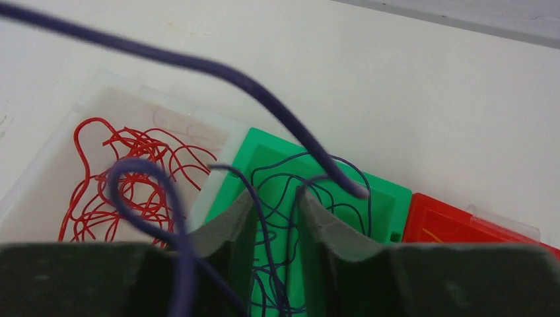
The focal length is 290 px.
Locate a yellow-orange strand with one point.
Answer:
[430, 235]

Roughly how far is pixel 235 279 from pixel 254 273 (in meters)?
0.17

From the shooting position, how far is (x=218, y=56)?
1.028 ft

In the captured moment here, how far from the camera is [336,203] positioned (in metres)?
0.24

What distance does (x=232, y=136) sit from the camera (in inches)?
7.79

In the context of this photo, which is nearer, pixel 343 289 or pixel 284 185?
pixel 343 289

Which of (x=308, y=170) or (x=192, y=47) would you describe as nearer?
(x=308, y=170)

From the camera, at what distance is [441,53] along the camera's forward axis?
1.093 ft

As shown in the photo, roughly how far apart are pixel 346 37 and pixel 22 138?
0.35 m

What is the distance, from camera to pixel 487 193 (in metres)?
0.28

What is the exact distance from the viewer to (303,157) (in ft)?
0.64

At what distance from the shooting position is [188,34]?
321mm

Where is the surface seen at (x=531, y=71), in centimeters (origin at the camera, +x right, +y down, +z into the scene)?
(29.8, -10.3, 33.3)

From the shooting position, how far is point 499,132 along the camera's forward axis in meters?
0.30

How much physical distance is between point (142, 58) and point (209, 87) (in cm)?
8.1

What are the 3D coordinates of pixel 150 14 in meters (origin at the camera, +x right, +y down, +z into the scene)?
(-0.147, -0.167, 0.327)

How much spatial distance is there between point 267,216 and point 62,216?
157 mm
